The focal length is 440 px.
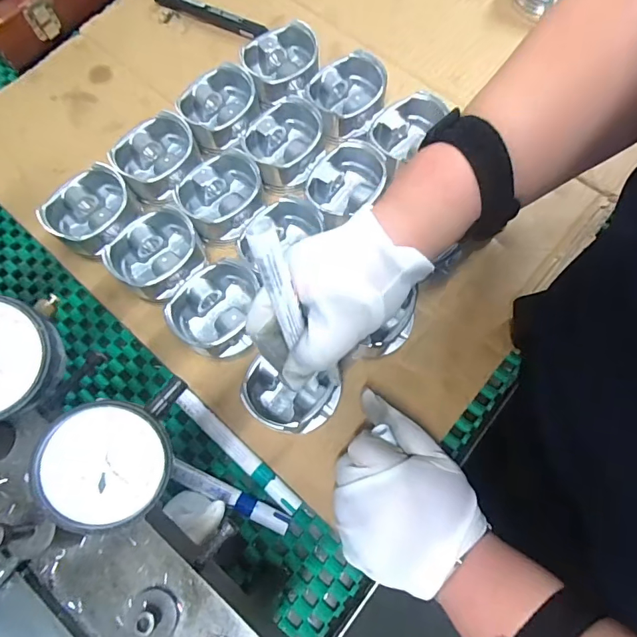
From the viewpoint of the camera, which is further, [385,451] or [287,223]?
[287,223]

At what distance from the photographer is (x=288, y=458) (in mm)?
346

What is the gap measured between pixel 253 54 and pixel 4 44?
0.281 m

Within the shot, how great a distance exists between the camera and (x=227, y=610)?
0.199 metres

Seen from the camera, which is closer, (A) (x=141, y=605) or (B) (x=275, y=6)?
(A) (x=141, y=605)

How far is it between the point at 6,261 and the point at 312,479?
366 millimetres

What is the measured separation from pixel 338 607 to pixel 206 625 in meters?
0.160

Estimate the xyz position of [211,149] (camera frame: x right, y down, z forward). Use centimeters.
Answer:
(-10.6, -16.7, 43.3)

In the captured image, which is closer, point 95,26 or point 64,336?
point 64,336

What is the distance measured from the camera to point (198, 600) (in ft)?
0.661

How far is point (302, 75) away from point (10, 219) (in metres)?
0.329

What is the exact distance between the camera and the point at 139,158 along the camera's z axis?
420 millimetres

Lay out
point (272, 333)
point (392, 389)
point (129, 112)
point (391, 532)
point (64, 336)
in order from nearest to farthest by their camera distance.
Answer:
1. point (272, 333)
2. point (391, 532)
3. point (392, 389)
4. point (64, 336)
5. point (129, 112)

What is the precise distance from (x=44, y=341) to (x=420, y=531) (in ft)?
0.813

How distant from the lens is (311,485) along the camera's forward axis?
341 mm

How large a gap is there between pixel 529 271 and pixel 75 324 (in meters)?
0.420

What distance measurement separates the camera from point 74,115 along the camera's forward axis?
0.474m

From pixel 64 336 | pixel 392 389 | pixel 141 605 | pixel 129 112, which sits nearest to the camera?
pixel 141 605

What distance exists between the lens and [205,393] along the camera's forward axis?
37.0 centimetres

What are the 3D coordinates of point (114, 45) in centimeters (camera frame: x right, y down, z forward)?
(-23.3, -31.2, 49.9)

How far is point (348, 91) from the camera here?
44.7 centimetres

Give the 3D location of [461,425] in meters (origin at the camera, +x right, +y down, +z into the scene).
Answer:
(0.119, 0.089, 0.361)

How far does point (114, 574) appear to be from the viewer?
20.7cm
